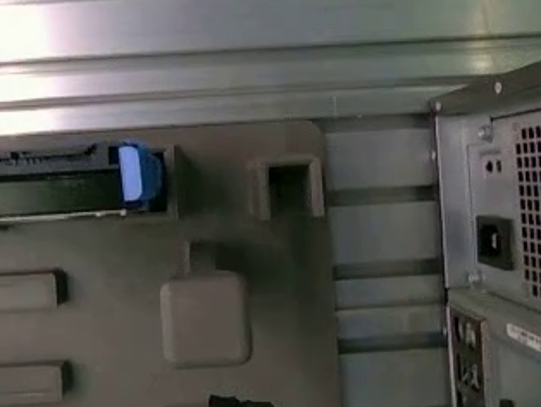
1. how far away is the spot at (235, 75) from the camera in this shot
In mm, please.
367 millimetres
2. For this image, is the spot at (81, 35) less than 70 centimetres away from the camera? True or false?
True
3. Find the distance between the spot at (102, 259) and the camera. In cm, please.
35.5 centimetres
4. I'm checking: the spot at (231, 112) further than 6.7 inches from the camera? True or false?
True
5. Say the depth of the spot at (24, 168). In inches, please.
8.1 inches
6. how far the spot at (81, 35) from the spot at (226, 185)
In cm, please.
11.3 centimetres
